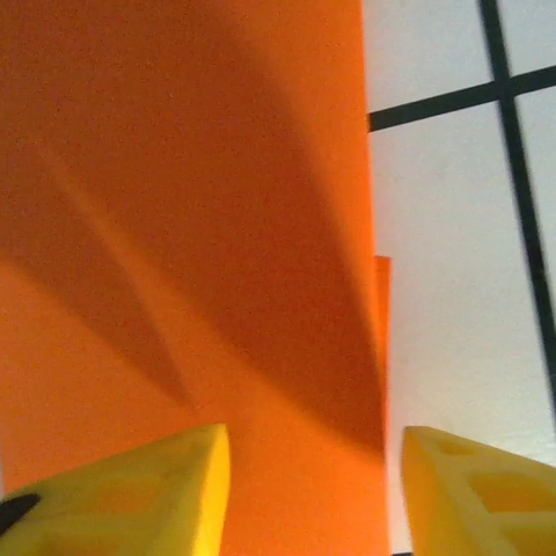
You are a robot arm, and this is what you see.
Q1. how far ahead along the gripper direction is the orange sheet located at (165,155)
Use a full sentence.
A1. The fingertips would draw even with the orange sheet located at (165,155) after a forward move of 3.7cm.

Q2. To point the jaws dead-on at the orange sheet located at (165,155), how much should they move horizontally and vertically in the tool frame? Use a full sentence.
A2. To center the orange sheet located at (165,155) on the tool axis, the gripper moves 3.4cm left and 5.2cm up.

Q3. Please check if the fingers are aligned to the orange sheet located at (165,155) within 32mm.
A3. no

